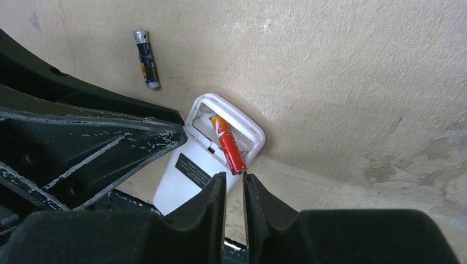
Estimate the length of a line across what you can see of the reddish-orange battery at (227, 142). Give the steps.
Real size ≈ 4.2 cm
Endpoints: (215, 115), (240, 172)
Size in pixels = √((240 − 215)² + (172 − 115)²) = 62 px
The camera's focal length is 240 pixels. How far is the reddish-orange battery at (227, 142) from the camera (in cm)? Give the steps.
Distance from the camera = focal length × real size / size in pixels = 240 × 4.2 / 62 = 16.3 cm
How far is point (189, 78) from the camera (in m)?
0.175
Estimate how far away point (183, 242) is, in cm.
4.5
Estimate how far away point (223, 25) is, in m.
0.148
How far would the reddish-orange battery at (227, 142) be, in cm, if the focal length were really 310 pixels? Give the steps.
Distance from the camera = focal length × real size / size in pixels = 310 × 4.2 / 62 = 21.0 cm
